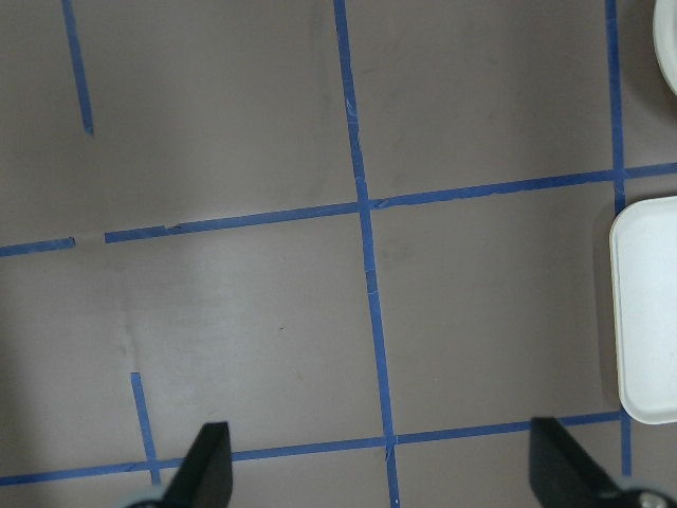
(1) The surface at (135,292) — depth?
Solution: 479 mm
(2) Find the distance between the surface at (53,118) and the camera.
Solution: 455 mm
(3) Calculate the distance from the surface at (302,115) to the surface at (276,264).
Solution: 140 mm
